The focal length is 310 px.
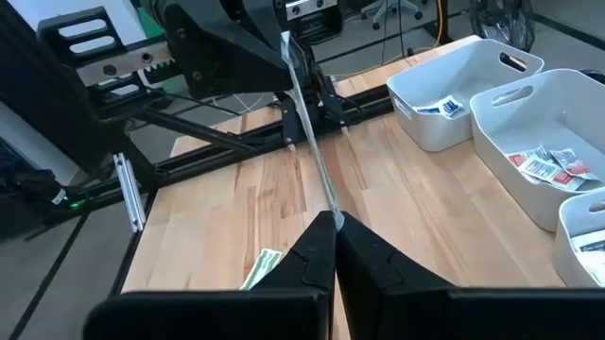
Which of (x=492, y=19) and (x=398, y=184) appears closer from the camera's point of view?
(x=398, y=184)

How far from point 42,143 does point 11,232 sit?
2.372 feet

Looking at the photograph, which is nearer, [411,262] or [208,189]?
[411,262]

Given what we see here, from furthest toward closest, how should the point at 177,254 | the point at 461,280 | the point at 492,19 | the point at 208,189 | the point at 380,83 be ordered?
1. the point at 492,19
2. the point at 380,83
3. the point at 208,189
4. the point at 177,254
5. the point at 461,280

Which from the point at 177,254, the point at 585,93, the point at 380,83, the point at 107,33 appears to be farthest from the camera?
the point at 380,83

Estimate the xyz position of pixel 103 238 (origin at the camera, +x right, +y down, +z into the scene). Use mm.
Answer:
(-1285, 432, 1911)

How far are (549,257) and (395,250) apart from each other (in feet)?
1.164

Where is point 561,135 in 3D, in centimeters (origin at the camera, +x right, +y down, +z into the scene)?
(35.5, -4.8, 42.4)

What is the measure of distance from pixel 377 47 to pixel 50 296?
2.924m

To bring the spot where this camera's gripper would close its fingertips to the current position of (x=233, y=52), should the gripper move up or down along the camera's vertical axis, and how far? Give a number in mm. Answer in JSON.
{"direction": "up", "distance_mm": 79}

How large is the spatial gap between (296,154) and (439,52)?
405 millimetres

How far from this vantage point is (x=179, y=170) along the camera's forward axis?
2.137ft

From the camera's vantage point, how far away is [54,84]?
2.245 m

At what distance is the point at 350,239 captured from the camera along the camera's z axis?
0.270 ft

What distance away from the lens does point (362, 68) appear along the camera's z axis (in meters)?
2.497

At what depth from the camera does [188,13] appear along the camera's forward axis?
15.7 centimetres

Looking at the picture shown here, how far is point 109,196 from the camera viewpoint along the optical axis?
66.2 cm

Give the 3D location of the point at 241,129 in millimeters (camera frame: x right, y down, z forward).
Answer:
(-155, -94, 719)

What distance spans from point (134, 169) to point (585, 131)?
748 mm

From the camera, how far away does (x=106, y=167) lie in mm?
2650

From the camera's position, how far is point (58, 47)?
0.154 m

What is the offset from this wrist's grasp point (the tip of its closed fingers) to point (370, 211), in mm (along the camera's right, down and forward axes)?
(79, 41, 334)

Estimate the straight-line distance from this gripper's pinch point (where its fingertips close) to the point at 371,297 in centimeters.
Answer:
4.6

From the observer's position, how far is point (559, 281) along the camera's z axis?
307mm

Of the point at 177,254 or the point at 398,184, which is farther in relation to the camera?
the point at 177,254

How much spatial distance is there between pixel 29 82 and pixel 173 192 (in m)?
2.359

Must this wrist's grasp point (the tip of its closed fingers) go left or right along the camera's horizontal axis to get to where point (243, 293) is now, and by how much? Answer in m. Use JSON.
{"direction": "left", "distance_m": 0.018}
